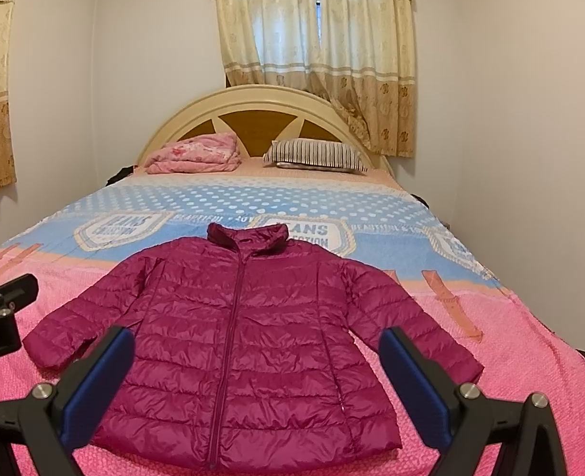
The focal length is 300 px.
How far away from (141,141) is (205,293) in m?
2.04

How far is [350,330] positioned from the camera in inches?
18.85

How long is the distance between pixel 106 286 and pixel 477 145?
2.24 m

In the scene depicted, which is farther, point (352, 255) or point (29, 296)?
point (352, 255)

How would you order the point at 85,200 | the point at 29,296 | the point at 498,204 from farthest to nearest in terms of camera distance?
the point at 498,204, the point at 85,200, the point at 29,296

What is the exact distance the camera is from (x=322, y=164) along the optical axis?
5.634 ft

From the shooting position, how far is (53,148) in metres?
1.54

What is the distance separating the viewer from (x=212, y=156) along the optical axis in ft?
5.36

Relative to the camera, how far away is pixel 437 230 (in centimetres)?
98.9

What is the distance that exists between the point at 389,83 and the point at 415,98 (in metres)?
0.24

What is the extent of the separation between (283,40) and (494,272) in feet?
6.79

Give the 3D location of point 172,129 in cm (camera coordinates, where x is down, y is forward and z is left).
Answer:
(-83.0, 197.4, 88.9)

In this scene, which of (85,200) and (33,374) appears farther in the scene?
(85,200)

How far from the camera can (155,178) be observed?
1.46 m

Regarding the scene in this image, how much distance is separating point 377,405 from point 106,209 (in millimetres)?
1121

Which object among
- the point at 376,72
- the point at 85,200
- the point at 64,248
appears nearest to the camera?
the point at 64,248

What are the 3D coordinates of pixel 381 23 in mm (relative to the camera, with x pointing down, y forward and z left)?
(-1504, 1604, -689)

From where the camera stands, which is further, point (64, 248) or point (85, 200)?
point (85, 200)

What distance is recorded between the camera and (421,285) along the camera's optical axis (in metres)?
0.62

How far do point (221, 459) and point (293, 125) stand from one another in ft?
6.52

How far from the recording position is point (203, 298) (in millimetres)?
493

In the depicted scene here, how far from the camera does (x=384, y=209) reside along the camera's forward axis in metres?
1.11

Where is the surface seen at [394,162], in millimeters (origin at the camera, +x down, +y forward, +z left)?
(-556, 2053, -775)
